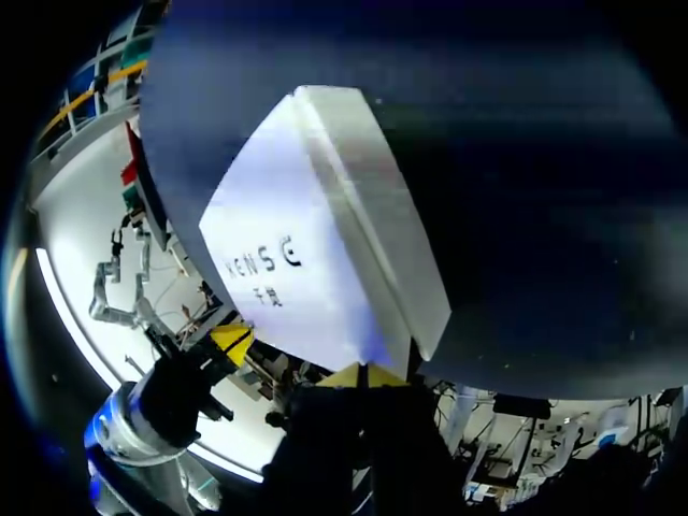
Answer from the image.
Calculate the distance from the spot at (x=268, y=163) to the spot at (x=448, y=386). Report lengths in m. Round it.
1.28

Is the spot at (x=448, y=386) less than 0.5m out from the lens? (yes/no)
no

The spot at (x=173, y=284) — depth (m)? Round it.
2.14

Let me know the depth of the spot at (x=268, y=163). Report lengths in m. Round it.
0.08

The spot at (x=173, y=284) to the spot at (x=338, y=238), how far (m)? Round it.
3.13

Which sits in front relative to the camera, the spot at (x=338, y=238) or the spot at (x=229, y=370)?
spot at (x=338, y=238)

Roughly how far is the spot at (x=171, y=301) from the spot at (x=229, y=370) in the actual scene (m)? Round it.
2.96

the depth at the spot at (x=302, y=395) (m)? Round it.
0.07

